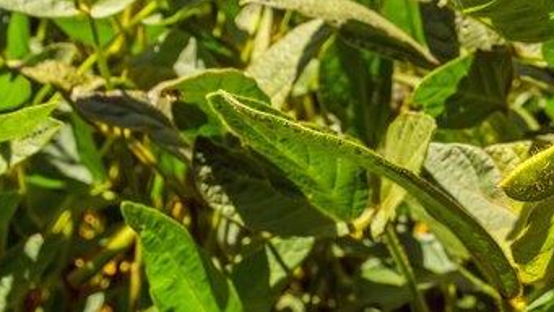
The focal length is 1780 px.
Operator: The point at (317, 177) and the broad green leaf @ (372, 164): which is further from the camera?
Robot: The point at (317, 177).
Operator: Could you check if the point at (454, 96) is closer to the camera than 24 centimetres? True or false?
Robot: False.
Operator: i need the depth for the point at (337, 195)
Use centimetres.
Robot: About 45.7 centimetres.
Operator: Let me know the depth of the point at (486, 67). Use centimetres.
Robot: About 50.3 centimetres.
Operator: I'm wondering how far the broad green leaf @ (372, 164) is from the point at (486, 67). Use centimetres.
Robot: About 12.2 centimetres.
